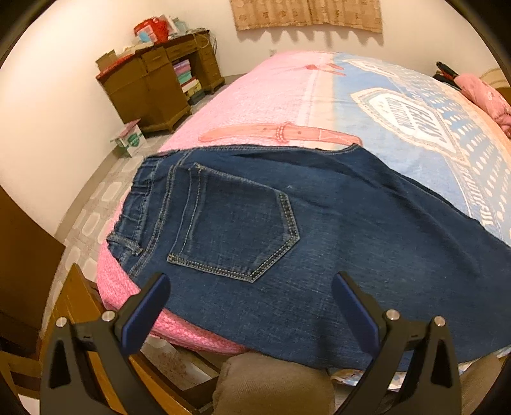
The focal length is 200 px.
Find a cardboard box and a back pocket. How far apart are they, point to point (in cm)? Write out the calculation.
Cardboard box: pixel (130, 139), depth ≈ 124.8 cm
Back pocket: pixel (238, 225), depth ≈ 19.8 cm
Gap across the image ≈ 113.4 cm
Depth gap = 124.8 − 19.8 = 105.0 cm
Total distance = √(gap across the image² + depth gap²) = √(113.4² + 105.0²) = 154.5 cm
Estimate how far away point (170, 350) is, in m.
0.521
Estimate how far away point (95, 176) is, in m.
1.208
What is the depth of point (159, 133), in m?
1.429
